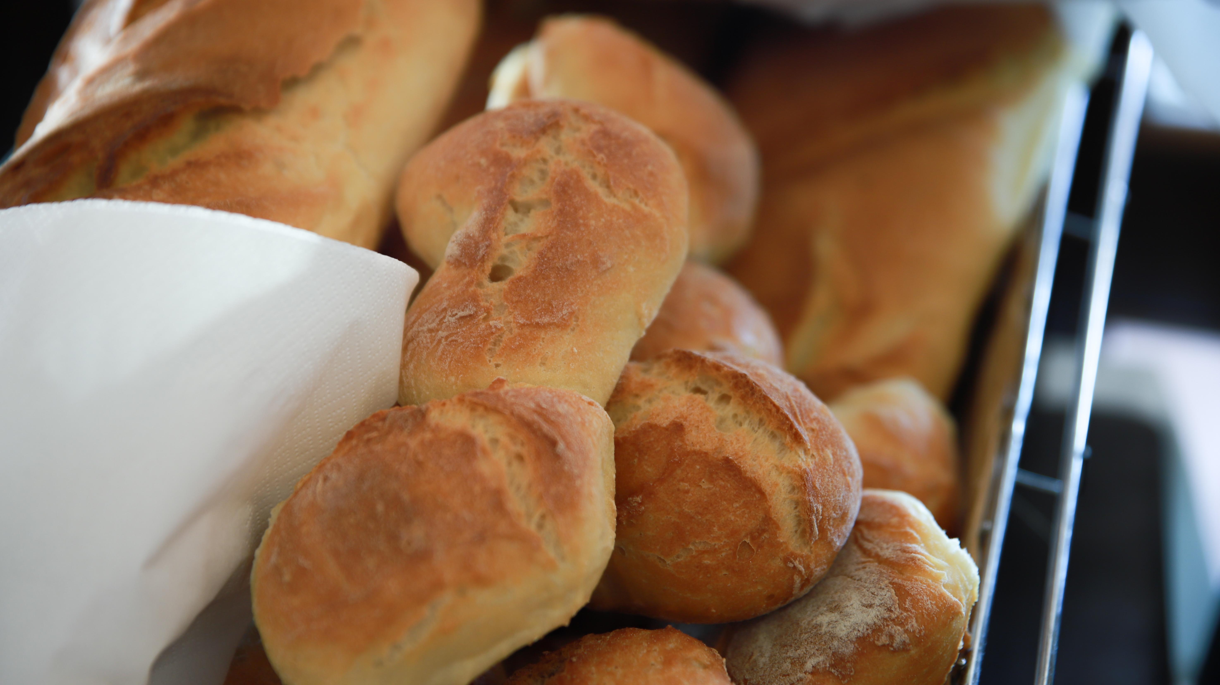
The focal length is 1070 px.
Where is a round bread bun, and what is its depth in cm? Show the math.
Position in the image: (439, 540)
Edges: (264, 640), (610, 440)
Apparent span = √((610 - 264)² + (640 - 440)²) = 400 px
Actual span ≈ 9.0 cm
Depth = focal length · actual span / apparent span = 1070 · 9.0 / 400 = 24.1 cm
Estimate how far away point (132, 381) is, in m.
0.251
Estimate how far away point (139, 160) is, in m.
0.320
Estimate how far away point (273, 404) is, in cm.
26.6
